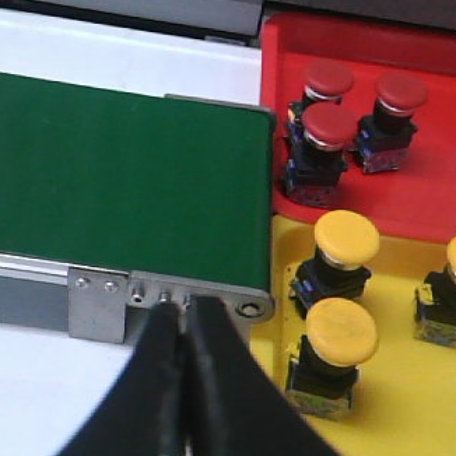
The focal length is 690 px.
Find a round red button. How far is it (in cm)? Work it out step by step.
Pixel: (402, 91)
Opposite edges: (377, 79), (424, 103)
Apparent size = sqrt((424 - 377)**2 + (103 - 79)**2) = 53 px
Real size ~ 3.6 cm
Distance = focal length * real size / apparent size = 690 * 3.6 / 53 = 46.9 cm
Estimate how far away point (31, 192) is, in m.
0.404
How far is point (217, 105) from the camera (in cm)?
47.4
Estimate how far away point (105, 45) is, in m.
0.628
